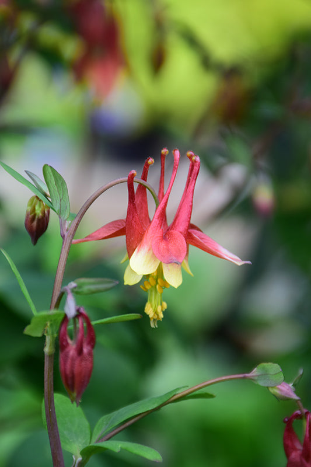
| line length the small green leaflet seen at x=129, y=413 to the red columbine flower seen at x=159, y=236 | 1.6 in. |
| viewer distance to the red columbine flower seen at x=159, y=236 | 7.3 in. |
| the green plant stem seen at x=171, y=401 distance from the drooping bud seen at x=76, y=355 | 1.1 in. |
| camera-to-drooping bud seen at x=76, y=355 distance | 6.6 in. |
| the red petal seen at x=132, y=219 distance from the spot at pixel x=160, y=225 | 0.3 in. |
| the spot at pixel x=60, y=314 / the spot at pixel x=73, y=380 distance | 0.6 in. |
